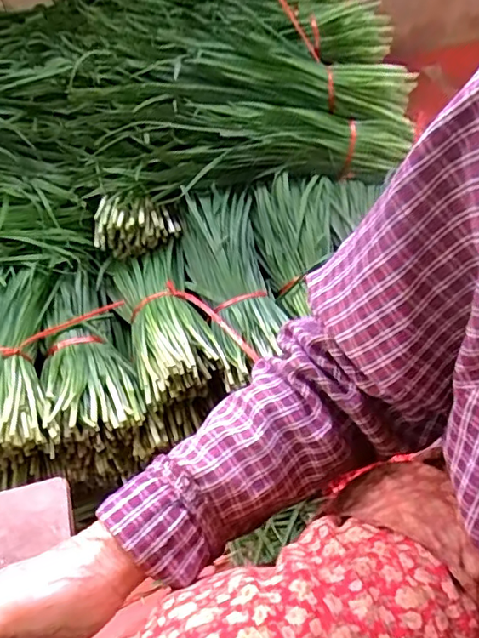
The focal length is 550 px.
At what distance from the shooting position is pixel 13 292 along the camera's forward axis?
0.702 metres

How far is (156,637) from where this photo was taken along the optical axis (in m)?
0.277

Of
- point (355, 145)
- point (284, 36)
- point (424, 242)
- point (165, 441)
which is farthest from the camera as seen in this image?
point (284, 36)

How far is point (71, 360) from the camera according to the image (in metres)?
0.662

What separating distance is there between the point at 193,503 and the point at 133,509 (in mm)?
37

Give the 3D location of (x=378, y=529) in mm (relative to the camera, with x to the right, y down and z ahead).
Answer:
(87, 132, 343)

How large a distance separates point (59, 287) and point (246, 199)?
0.289m

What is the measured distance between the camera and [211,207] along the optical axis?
2.489 ft

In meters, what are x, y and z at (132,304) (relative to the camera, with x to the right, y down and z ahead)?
(-0.141, -0.018, 0.723)

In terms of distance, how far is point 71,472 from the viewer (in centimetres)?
67.9

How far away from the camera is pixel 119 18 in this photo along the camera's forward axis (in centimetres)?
93.8

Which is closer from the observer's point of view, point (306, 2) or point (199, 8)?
point (199, 8)

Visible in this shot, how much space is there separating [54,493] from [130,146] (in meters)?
0.505

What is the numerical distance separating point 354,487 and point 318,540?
90mm

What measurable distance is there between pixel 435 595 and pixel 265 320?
16.44 inches

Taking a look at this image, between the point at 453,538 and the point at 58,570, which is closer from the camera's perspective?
the point at 58,570

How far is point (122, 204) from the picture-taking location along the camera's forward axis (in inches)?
28.48

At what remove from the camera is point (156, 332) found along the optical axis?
65.9 cm

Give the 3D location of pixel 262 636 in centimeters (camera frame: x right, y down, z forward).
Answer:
(1.1, 15.4, 26.2)

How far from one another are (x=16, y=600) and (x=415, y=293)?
0.255 meters

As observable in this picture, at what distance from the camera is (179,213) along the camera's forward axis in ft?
2.541

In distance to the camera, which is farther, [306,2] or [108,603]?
[306,2]

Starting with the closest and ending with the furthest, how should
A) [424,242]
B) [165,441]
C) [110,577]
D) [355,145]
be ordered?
[424,242]
[110,577]
[165,441]
[355,145]
